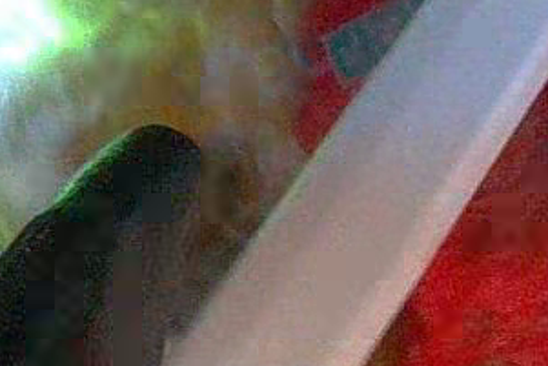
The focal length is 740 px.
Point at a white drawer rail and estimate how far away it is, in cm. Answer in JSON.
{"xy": [466, 81], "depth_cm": 12.7}
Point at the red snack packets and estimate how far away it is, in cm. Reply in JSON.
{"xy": [521, 337], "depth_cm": 21.6}
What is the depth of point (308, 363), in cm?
11.1
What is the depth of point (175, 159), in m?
0.10
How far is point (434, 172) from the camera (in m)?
0.12
